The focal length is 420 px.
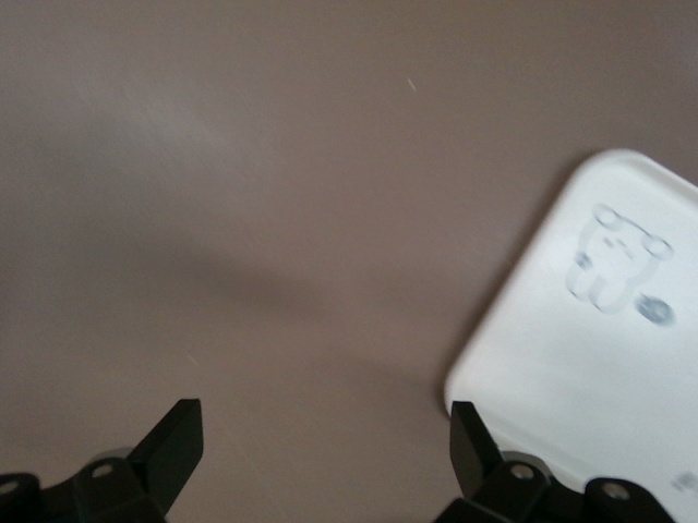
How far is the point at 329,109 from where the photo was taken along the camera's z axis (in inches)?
11.06

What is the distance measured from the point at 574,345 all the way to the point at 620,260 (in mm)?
66

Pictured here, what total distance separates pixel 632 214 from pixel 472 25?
0.543 ft

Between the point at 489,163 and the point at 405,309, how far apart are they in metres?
0.115

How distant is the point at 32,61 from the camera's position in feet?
0.910

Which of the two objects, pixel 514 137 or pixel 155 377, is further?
pixel 155 377

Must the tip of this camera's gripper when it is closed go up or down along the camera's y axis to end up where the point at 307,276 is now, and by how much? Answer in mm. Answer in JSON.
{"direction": "up", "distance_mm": 55}

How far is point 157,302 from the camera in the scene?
0.297 metres

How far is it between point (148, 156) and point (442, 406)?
0.885 feet

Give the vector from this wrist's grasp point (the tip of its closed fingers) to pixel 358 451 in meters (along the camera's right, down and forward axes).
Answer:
(0.015, 0.074, 0.145)

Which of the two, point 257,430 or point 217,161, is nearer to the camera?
point 217,161

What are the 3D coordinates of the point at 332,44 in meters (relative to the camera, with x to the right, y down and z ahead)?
(-0.013, -0.146, 0.276)

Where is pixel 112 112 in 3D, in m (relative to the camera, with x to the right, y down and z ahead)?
(-0.161, -0.103, 0.281)

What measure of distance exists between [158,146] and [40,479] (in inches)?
10.33

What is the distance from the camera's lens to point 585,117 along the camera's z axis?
0.924ft

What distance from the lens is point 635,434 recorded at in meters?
0.301

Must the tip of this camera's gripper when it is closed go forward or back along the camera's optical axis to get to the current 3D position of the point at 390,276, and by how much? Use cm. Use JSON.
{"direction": "forward", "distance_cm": 13.0}

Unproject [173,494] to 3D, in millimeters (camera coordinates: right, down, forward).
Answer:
(-54, 69, 128)

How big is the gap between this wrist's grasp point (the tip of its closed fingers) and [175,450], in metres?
0.057

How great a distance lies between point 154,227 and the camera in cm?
29.0

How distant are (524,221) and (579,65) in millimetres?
108

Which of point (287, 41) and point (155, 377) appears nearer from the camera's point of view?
point (287, 41)

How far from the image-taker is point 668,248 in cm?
28.7

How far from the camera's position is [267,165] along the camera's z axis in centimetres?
28.5

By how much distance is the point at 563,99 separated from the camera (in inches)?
11.04
